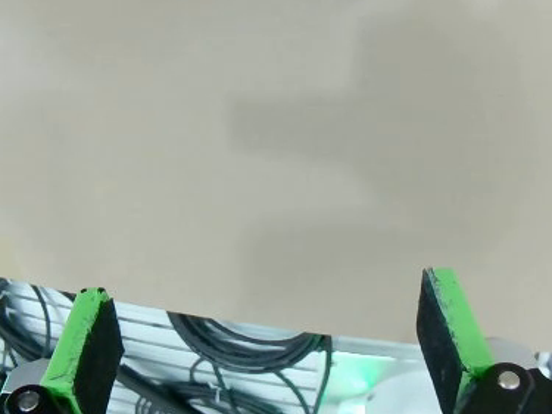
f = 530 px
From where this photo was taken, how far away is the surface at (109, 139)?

about 31.1 cm

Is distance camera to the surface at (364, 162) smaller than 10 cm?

no

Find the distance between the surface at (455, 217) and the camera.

about 28.4 cm

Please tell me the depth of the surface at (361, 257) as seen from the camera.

about 30.9 cm

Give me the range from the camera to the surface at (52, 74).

about 30.0 cm

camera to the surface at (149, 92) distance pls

about 29.1 cm

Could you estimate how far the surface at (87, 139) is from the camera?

about 31.5 cm

